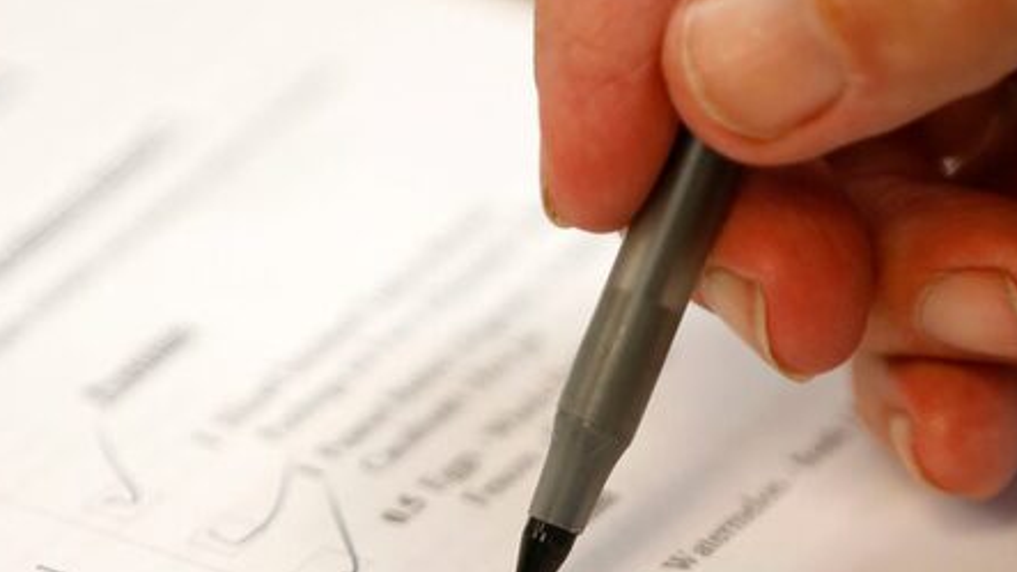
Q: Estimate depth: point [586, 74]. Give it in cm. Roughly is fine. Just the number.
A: 37
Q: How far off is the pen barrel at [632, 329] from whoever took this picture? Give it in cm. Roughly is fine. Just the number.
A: 36
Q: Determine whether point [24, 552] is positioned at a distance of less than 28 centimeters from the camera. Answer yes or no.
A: No.
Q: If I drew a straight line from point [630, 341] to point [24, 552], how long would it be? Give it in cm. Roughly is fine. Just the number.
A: 6
